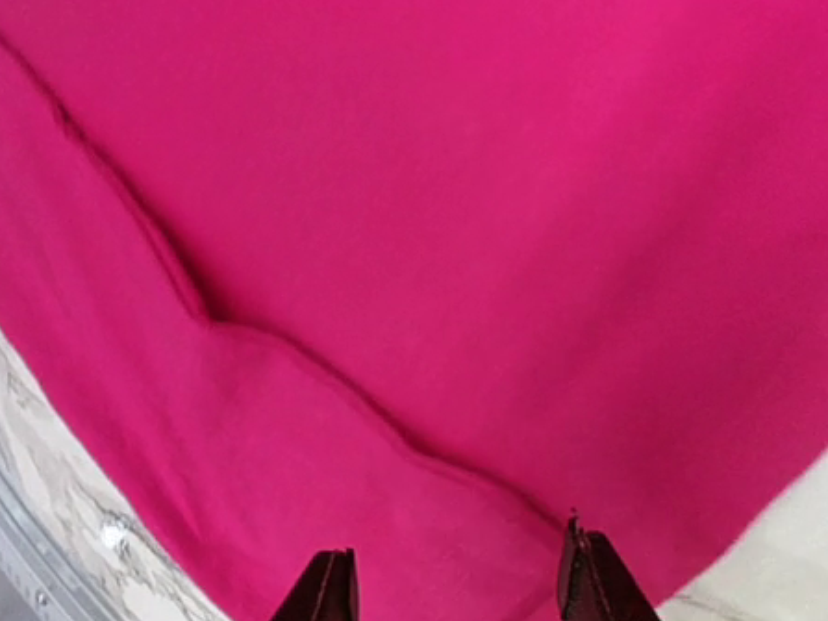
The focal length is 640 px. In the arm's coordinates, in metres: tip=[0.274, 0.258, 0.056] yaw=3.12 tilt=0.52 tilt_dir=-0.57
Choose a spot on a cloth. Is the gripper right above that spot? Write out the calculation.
Cloth: pixel (506, 149)
Going straight down, the gripper lands at: (530, 456)
Gap right in the image ≈ -0.007 m
Gap up in the image ≈ 0.065 m
Image right, in the arm's axes = (cos(yaw), sin(yaw)) = (cos(3.12), sin(3.12)) = (-1.000, 0.022)
Image up, in the arm's axes = (-sin(yaw), cos(yaw)) = (-0.022, -1.000)
Move = gap right · image right + gap up · image up = -0.007 · (-1.000, 0.022) + 0.065 · (-0.022, -1.000) = (0.006, -0.065) m
Goal = tip + move = (0.274, 0.258) + (0.006, -0.065) = (0.280, 0.193) m
Distance to move = √(0.006² + (-0.065)²) = 0.065 m
Lined up (within 0.02 m)? 0.065 ≥ 0.02, so no
